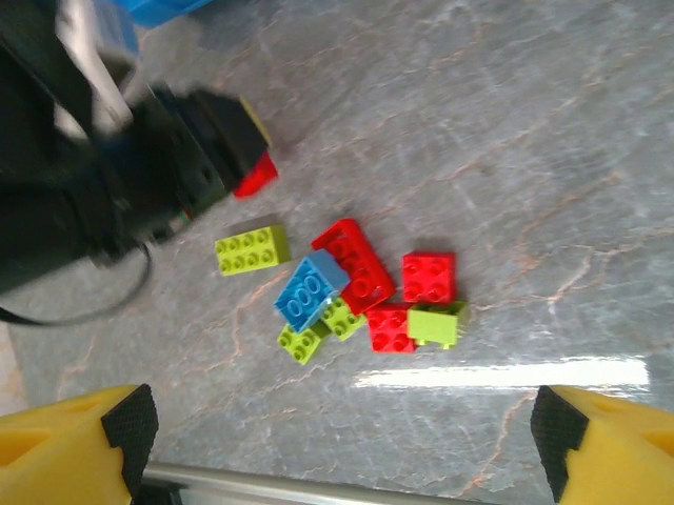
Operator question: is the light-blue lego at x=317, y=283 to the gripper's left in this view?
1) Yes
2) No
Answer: 1)
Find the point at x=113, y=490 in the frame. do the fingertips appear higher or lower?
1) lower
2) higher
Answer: 2)
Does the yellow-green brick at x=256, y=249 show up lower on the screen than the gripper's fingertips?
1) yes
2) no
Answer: 2)
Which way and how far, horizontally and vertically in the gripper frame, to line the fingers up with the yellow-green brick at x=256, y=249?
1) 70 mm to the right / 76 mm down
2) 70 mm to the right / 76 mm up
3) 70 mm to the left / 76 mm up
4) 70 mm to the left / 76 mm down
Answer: 4)
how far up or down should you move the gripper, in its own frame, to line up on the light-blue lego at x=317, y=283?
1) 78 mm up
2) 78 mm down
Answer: 2)
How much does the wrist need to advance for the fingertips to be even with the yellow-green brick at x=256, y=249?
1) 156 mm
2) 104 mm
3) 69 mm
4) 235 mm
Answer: 4)
